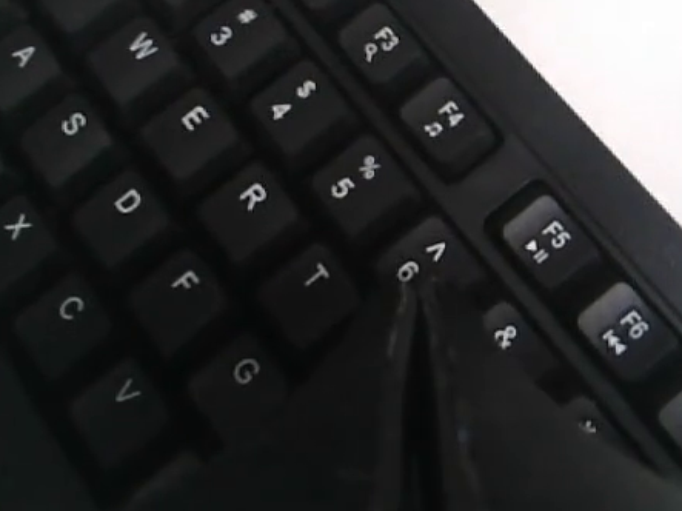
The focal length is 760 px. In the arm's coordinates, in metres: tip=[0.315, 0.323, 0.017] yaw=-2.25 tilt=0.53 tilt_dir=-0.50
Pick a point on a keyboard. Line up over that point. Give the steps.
Keyboard: at (214, 105)
Where the gripper would land: (420, 369)
Offset right in the picture ≈ -0.039 m
Offset up in the picture ≈ 0.047 m
Picture right, in the arm's axes = (cos(yaw), sin(yaw)) = (cos(-2.25), sin(-2.25)) = (-0.628, -0.778)
Picture up, in the arm's axes = (-sin(yaw), cos(yaw)) = (0.778, -0.628)
Move = offset right · picture right + offset up · picture up = -0.039 · (-0.628, -0.778) + 0.047 · (0.778, -0.628) = (0.061, 0.001) m
Goal = tip + move = (0.315, 0.323) + (0.061, 0.001) = (0.376, 0.324) m
Distance to move = √(0.061² + 0.001²) = 0.061 m
Lined up before the move (within 0.02 m)? 0.061 ≥ 0.02, so no
